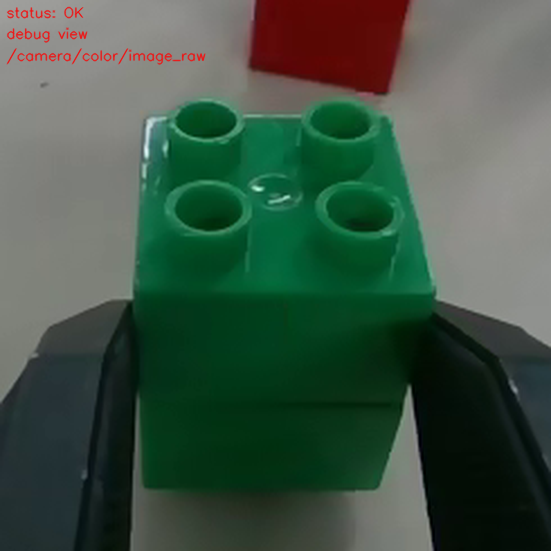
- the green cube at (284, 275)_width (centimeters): 3.1
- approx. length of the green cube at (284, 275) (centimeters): 4.7
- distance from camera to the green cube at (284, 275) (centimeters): 9.3
